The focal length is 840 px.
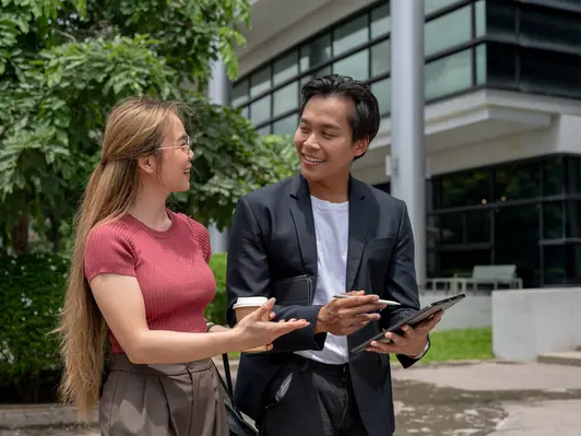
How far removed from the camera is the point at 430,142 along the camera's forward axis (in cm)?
2137

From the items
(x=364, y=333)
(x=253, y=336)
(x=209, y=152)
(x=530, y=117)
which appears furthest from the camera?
(x=530, y=117)

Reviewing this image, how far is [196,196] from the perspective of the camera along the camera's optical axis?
8.67 m

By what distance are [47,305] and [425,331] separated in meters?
6.51

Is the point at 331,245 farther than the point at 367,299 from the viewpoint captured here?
Yes

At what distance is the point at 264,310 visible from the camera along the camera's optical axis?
2.29 metres

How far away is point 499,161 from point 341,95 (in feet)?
61.7

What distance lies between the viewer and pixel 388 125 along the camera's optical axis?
21721 millimetres

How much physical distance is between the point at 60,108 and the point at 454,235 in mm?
16258

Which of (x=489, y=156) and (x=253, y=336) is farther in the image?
(x=489, y=156)

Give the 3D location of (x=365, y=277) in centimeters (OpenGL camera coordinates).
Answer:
(25, -19, -275)

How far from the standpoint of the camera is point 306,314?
98.6 inches

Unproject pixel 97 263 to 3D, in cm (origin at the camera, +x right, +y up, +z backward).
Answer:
(-54, -13, -234)

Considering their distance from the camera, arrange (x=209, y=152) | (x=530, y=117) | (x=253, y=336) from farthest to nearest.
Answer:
(x=530, y=117)
(x=209, y=152)
(x=253, y=336)

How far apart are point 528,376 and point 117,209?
1068 cm

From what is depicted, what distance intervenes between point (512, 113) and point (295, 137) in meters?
17.1

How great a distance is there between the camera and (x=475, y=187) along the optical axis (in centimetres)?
2182

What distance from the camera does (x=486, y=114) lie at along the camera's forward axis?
18727 millimetres

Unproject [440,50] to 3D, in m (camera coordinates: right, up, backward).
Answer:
(3.68, 4.10, -20.50)

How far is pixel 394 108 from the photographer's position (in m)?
17.8

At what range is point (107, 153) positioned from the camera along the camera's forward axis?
2.54m

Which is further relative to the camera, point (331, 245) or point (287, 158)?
point (287, 158)

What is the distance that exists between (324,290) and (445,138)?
61.0 ft
